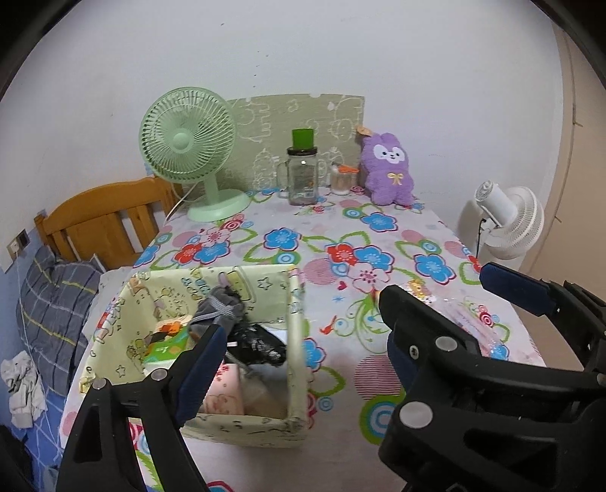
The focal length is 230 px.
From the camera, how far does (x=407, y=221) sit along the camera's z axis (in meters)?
0.50

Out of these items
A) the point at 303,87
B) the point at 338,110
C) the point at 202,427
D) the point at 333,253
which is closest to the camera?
the point at 202,427

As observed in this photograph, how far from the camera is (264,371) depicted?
219mm

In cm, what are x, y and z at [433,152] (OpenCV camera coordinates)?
(42.1, -36.9, 61.6)

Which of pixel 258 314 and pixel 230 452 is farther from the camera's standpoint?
pixel 258 314

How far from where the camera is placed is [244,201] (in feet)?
1.89

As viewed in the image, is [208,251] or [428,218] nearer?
[208,251]

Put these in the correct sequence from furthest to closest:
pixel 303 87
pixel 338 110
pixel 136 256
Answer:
pixel 136 256 → pixel 338 110 → pixel 303 87

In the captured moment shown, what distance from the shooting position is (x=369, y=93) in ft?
1.67

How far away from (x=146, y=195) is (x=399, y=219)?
0.75 meters

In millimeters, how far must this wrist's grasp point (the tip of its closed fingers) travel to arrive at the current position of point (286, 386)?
119

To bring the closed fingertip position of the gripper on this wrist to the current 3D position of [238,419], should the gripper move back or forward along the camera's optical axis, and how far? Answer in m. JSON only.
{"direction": "back", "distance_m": 0.018}

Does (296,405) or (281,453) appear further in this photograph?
(281,453)

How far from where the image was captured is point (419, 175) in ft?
2.19

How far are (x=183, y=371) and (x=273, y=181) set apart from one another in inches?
26.04

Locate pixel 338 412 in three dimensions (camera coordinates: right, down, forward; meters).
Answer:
(0.033, 0.148, 0.198)

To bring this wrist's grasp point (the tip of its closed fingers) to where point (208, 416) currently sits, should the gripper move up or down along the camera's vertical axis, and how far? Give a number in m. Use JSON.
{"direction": "down", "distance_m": 0.060}

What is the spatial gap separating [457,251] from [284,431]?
45.5cm

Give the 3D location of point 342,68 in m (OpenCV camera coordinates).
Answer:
(0.100, -0.535, 0.462)

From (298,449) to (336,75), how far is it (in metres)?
0.76

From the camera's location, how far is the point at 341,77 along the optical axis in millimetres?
480

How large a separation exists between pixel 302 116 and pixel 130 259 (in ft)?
2.68

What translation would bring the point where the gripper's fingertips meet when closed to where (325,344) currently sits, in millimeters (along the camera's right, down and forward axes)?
(24, 60, 135)

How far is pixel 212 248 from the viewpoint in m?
0.43

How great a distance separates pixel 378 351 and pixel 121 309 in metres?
0.29

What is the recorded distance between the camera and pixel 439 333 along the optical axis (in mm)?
68

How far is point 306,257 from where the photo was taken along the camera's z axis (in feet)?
1.31
